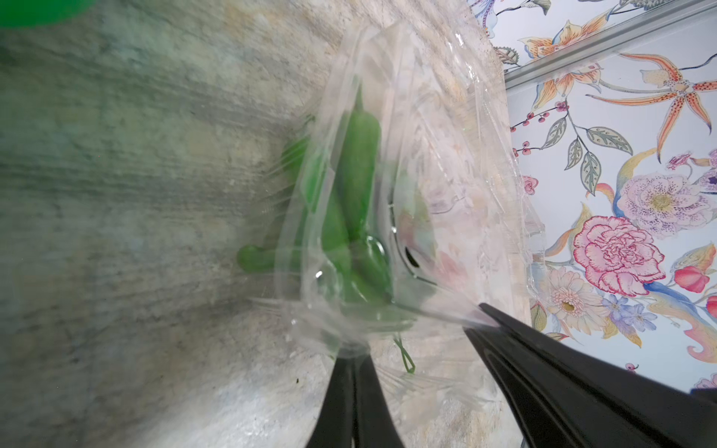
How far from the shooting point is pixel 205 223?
0.353ft

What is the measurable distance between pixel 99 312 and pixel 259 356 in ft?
0.204

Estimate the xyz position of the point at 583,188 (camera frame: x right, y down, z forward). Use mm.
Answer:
(518, -64, 568)

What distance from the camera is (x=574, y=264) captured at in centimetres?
57.9

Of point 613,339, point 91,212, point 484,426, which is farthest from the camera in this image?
point 613,339

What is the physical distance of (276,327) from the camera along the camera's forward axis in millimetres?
127

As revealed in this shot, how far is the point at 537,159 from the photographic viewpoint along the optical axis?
24.62 inches

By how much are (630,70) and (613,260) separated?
37.3 centimetres

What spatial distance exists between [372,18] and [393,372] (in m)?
0.270

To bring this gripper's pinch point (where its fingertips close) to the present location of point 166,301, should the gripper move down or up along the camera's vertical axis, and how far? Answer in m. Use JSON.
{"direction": "up", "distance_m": 0.021}

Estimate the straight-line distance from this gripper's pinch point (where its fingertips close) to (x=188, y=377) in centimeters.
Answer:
6.6

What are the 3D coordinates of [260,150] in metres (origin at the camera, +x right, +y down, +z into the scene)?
(-0.048, -0.033, 0.129)

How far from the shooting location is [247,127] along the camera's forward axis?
0.125m

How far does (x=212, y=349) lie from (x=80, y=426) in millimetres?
38

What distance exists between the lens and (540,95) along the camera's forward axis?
2.043 feet

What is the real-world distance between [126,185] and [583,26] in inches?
30.45

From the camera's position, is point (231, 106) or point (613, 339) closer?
point (231, 106)

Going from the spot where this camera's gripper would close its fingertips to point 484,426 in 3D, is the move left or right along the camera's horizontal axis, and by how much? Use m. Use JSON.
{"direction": "right", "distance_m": 0.160}

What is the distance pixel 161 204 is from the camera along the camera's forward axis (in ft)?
0.318

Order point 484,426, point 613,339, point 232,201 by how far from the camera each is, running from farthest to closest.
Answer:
point 613,339 → point 484,426 → point 232,201

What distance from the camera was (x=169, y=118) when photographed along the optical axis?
0.101 meters

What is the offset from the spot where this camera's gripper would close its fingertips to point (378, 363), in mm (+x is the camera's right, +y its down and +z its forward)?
(16, 47, 85)

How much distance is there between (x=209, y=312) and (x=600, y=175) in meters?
0.756

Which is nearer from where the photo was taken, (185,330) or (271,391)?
(185,330)

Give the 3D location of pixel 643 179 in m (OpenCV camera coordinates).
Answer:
(0.584, -0.074, 0.508)

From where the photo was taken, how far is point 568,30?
1.696 ft
